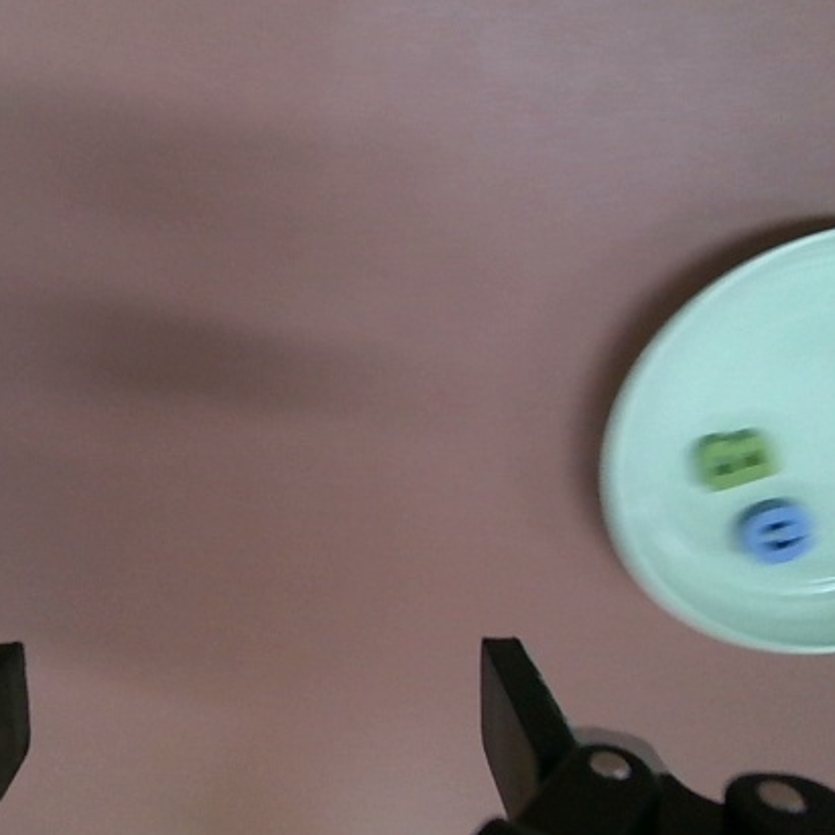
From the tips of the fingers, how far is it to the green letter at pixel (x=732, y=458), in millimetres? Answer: 279 mm.
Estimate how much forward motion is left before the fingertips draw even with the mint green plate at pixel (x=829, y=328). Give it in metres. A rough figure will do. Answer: 0.18 m.
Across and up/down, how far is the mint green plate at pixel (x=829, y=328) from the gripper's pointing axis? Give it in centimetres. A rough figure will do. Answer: Right 24 cm, then up 6 cm.
